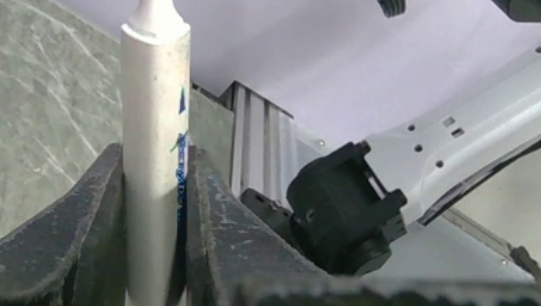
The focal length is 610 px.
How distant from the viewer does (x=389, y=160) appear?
47.4 centimetres

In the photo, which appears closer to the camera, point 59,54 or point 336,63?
point 59,54

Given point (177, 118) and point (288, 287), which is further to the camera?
point (177, 118)

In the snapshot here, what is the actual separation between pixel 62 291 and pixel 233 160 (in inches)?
23.25

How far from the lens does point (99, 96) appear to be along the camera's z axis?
576 mm

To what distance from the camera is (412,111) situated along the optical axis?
2.633 feet

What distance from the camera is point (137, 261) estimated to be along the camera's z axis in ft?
0.40

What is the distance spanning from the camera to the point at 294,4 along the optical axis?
70.6 cm

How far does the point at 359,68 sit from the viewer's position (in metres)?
0.76

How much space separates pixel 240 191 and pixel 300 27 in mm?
223

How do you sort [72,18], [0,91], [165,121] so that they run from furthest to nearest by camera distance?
[72,18]
[0,91]
[165,121]

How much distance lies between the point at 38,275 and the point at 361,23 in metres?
0.69

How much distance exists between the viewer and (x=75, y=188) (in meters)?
0.11

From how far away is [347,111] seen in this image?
801 mm

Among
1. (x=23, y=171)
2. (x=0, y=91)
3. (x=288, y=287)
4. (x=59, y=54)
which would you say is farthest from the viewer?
(x=59, y=54)

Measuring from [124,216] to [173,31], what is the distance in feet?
0.12

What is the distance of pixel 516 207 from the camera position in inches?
43.91

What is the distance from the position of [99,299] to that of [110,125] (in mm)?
494

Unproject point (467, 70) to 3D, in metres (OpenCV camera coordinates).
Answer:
(0.235, -0.102, 0.766)

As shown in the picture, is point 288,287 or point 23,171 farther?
point 23,171

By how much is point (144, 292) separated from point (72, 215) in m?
0.04

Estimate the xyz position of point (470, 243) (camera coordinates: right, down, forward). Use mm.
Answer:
(275, 124, 913)

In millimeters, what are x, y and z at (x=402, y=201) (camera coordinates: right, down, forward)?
(93, 34, 463)
